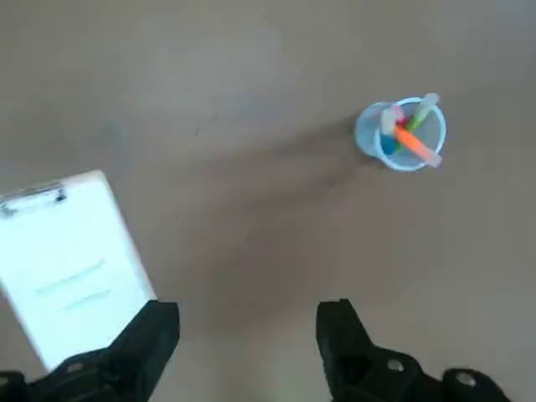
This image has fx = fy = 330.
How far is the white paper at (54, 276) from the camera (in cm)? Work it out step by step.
Physical size: about 22.6 cm
Opposite edges: (8, 296), (132, 243)
Apparent size = sqrt((132 - 8)^2 + (296 - 243)^2) = 135 px
Distance = focal length * physical size / apparent size = 330 * 22.6 / 135 = 55.2 cm
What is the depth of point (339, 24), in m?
0.45
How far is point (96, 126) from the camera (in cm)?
46.3
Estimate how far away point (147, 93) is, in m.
0.46
